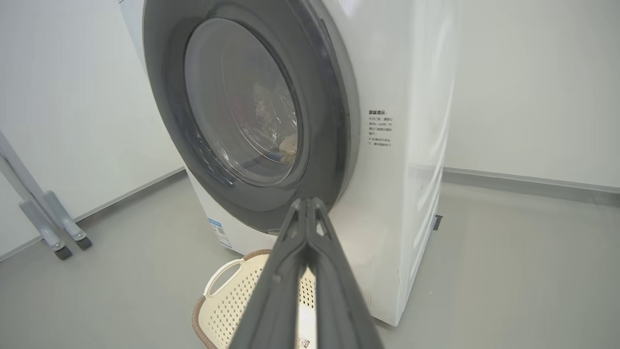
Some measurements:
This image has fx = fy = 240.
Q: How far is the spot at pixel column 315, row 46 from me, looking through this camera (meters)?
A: 0.244 meters, roughly.
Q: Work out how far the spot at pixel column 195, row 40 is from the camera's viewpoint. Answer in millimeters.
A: Roughly 402 millimeters from the viewpoint.
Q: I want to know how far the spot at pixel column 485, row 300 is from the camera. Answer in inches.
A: 20.0 inches, roughly.
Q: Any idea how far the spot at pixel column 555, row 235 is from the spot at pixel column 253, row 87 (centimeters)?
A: Around 87.0 centimeters, point to point.
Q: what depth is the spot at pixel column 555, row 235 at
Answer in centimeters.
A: The camera is 62.5 centimeters from the spot at pixel column 555, row 235.
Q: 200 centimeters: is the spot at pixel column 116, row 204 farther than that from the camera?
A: No.
